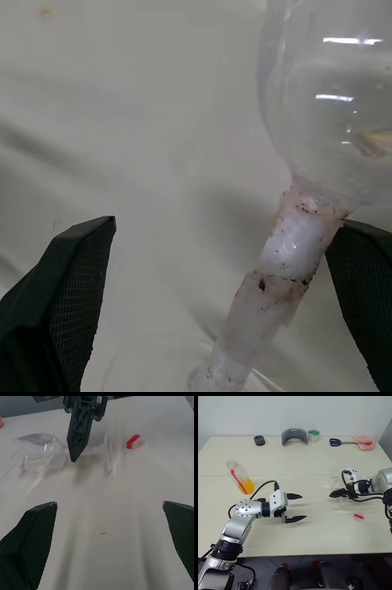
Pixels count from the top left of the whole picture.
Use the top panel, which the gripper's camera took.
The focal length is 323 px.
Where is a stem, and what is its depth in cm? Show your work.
Position in the image: (282, 261)
Opposite edges: (241, 282), (295, 312)
Apparent size = sqrt((295 - 241)^2 + (312 - 282)^2) = 62 px
Real size: about 1.6 cm
Depth = focal length * real size / apparent size = 323 * 1.6 / 62 = 8.3 cm
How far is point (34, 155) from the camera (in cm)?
22.1
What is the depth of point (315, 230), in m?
0.086
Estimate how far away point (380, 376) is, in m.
0.070
